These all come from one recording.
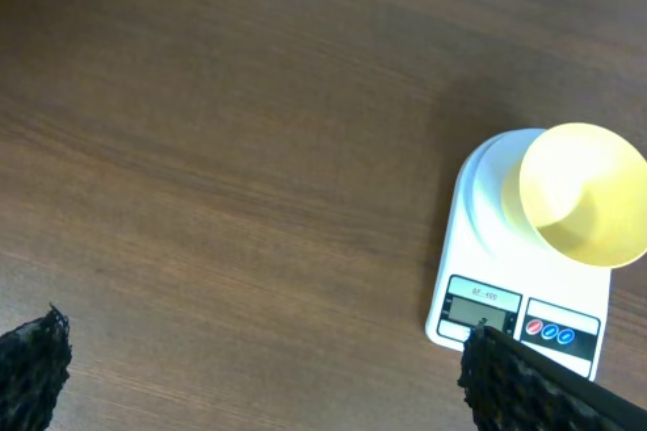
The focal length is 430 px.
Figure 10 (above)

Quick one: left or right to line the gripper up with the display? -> Right
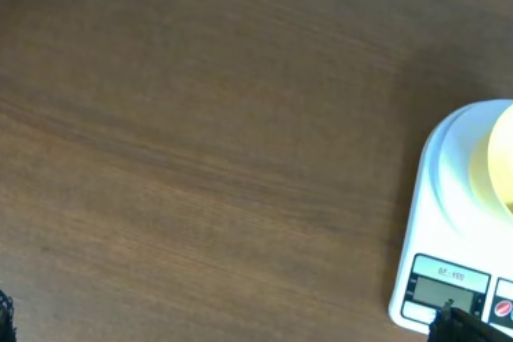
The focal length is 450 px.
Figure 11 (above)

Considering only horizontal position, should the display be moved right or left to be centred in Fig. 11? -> Left
